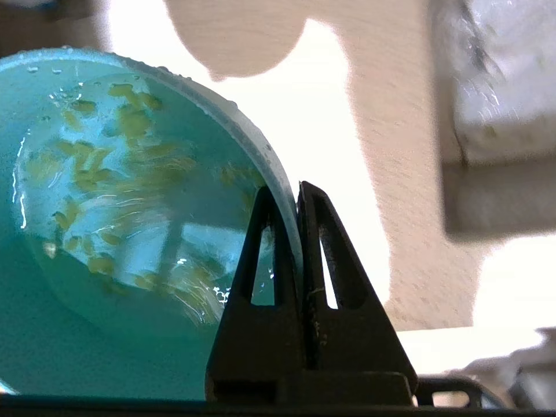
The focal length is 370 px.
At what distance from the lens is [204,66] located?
1.186ft

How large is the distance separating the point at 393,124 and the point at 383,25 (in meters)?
0.09

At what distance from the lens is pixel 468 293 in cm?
39.9

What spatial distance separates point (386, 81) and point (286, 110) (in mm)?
94

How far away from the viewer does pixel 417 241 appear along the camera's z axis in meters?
0.39

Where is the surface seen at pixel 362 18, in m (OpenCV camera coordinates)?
(0.074, -0.168, 0.332)

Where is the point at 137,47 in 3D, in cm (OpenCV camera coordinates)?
(-14.0, -16.1, 36.2)

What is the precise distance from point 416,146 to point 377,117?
0.05m

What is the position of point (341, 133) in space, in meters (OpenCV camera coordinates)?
(0.061, -0.072, 0.364)

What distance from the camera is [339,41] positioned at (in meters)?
0.34

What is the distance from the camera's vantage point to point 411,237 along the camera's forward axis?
0.39 metres

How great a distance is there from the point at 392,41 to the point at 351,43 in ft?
0.12

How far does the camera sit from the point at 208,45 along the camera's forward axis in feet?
1.17

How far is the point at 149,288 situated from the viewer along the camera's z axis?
0.506ft

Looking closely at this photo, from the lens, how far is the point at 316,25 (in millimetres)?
338

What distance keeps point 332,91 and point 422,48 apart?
0.09 meters

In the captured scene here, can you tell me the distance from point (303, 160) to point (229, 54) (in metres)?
0.12

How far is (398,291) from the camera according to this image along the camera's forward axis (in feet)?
1.33
